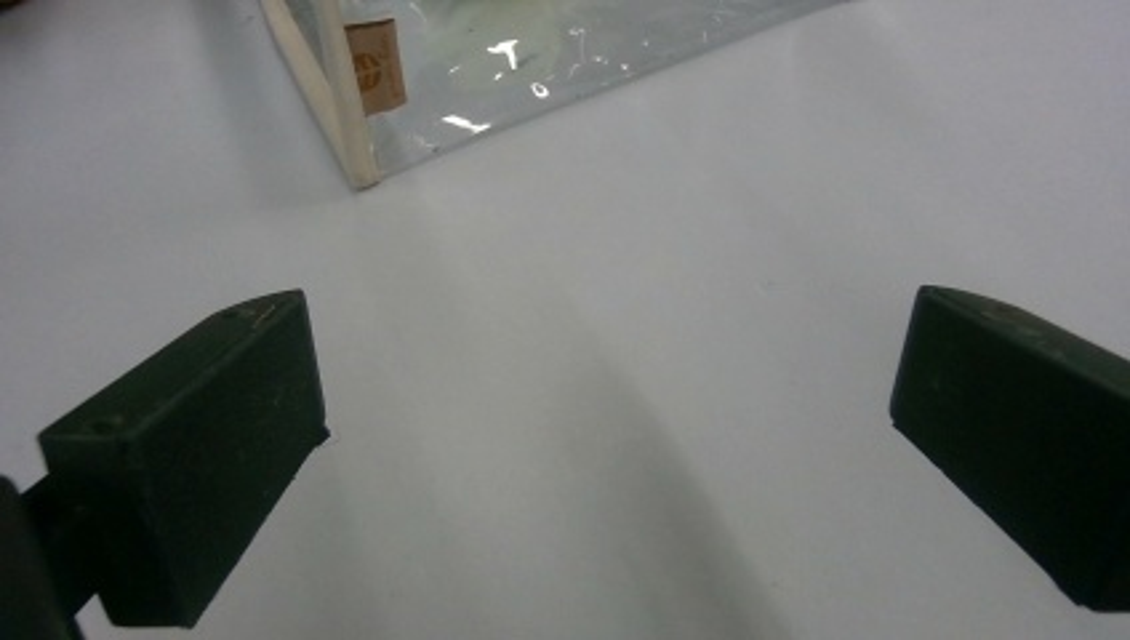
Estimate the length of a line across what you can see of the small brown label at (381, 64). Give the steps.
True size ≈ 1.5 cm
Edges: (354, 71), (398, 60)
Apparent size = √((398 - 354)² + (71 - 60)²) = 45 px
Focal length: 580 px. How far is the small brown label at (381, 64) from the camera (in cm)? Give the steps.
Distance from the camera = focal length · true size / apparent size = 580 · 1.5 / 45 = 19.3 cm
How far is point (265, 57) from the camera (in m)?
0.27
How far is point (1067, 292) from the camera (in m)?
0.19
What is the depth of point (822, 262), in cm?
19.8
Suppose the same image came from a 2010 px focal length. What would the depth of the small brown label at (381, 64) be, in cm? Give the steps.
Distance from the camera = focal length · true size / apparent size = 2010 · 1.5 / 45 = 67.0 cm
